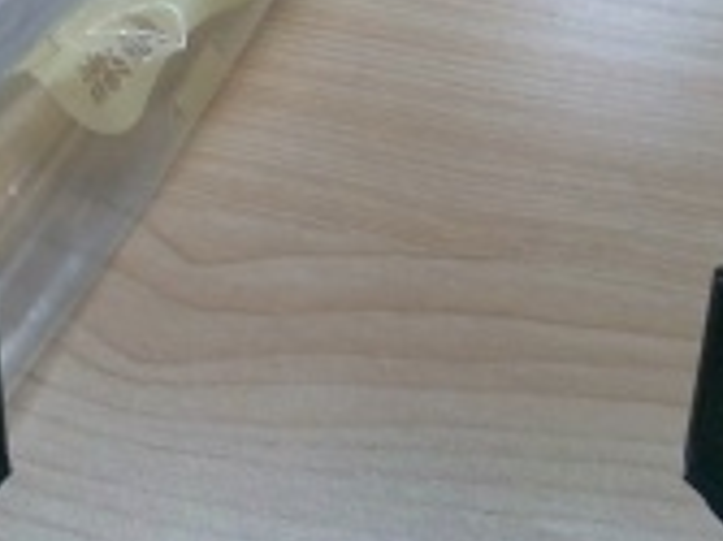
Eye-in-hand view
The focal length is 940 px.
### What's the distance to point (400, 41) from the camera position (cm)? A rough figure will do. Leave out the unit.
23

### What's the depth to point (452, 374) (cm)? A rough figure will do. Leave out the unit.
17

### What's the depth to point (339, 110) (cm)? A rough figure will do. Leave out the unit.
21

